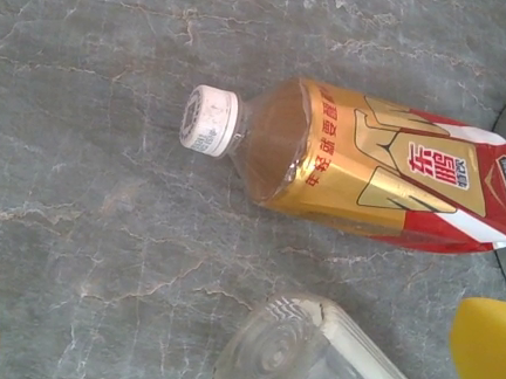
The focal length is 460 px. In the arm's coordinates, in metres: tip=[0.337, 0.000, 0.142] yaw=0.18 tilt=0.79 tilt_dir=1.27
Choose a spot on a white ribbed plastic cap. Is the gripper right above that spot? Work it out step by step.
White ribbed plastic cap: pixel (210, 121)
Spot straight below the gripper: (103, 285)
Gap right in the image ≈ 0.035 m
Gap up in the image ≈ 0.069 m
Image right, in the arm's axes = (cos(yaw), sin(yaw)) = (cos(0.18), sin(0.18)) = (0.984, 0.179)
Image up, in the arm's axes = (-sin(yaw), cos(yaw)) = (-0.179, 0.984)
Move = gap right × image right + gap up × image up = 0.035 × (0.984, 0.179) + 0.069 × (-0.179, 0.984) = (0.022, 0.074) m
Goal = tip + move = (0.337, 0.000) + (0.022, 0.074) = (0.359, 0.074) m
Distance to move = √(0.022² + 0.074²) = 0.077 m
Lined up (within 0.02 m)? 0.077 ≥ 0.02, so no
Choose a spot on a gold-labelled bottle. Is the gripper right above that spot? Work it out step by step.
Gold-labelled bottle: pixel (385, 172)
Spot straight below the gripper: (103, 285)
Gap right in the image ≈ 0.111 m
Gap up in the image ≈ 0.048 m
Image right, in the arm's axes = (cos(yaw), sin(yaw)) = (cos(0.18), sin(0.18)) = (0.984, 0.179)
Image up, in the arm's axes = (-sin(yaw), cos(yaw)) = (-0.179, 0.984)
Move = gap right × image right + gap up × image up = 0.111 × (0.984, 0.179) + 0.048 × (-0.179, 0.984) = (0.101, 0.067) m
Goal = tip + move = (0.337, 0.000) + (0.101, 0.067) = (0.438, 0.067) m
Distance to move = √(0.101² + 0.067²) = 0.121 m
Lined up (within 0.02 m)? 0.121 ≥ 0.02, so no
